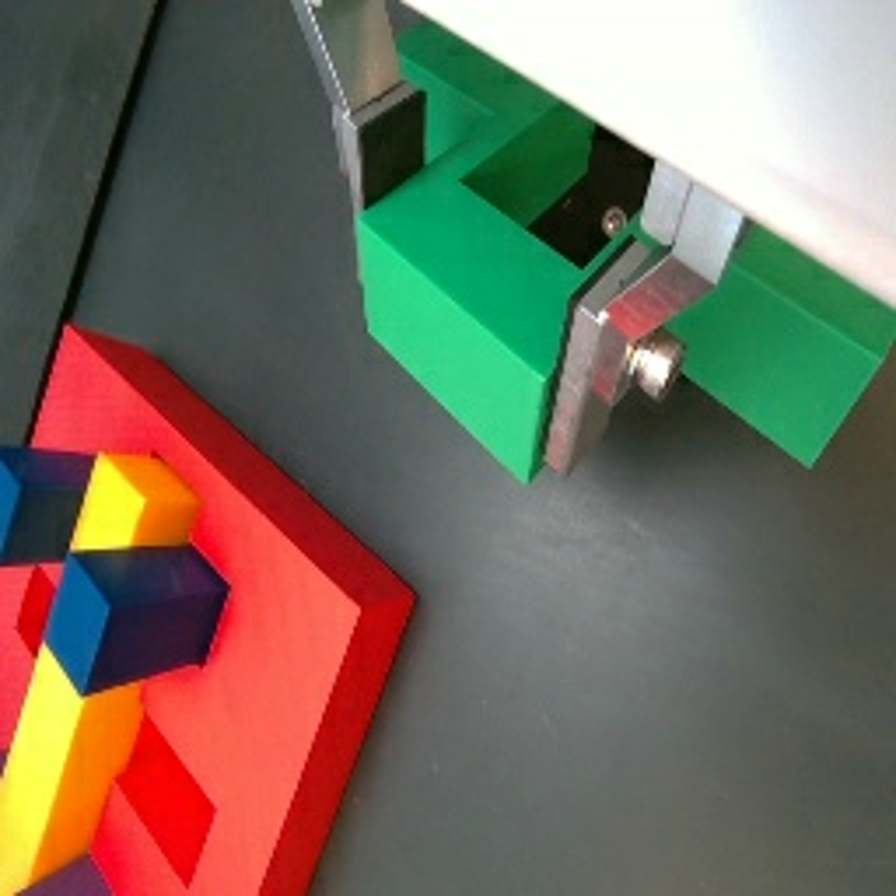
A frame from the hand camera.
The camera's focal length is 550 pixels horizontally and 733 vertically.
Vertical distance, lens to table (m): 0.242
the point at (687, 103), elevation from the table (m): 0.172
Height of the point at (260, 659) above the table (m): 0.054
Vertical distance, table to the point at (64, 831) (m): 0.070
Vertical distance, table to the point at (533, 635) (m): 0.000
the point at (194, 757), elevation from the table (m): 0.054
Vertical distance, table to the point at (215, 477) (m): 0.054
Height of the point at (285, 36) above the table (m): 0.000
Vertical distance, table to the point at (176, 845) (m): 0.046
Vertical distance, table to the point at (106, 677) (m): 0.101
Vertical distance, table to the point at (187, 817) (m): 0.034
